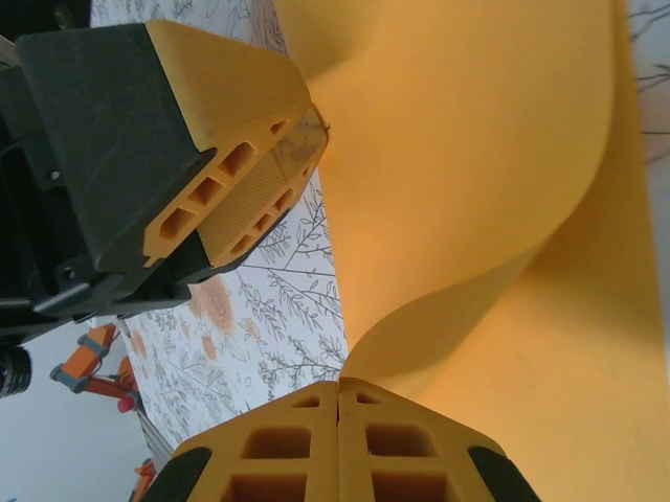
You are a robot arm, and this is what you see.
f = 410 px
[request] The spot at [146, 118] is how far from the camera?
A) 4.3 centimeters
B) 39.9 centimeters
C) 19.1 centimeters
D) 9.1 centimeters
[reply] D)
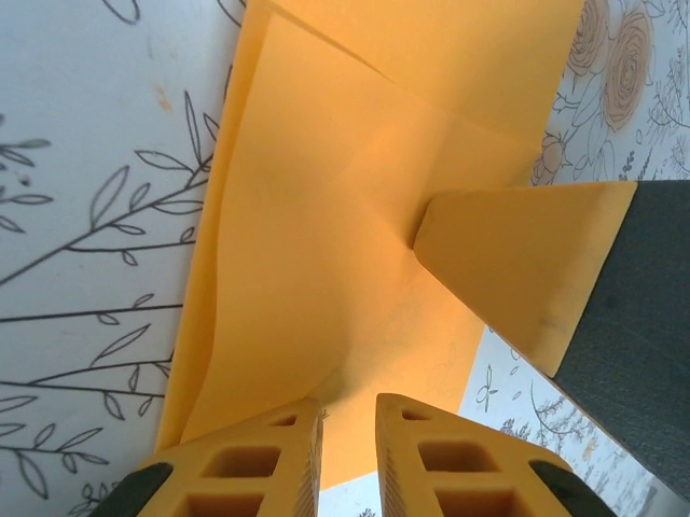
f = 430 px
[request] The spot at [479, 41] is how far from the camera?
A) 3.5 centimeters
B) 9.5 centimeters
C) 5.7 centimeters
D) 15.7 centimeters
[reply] B)
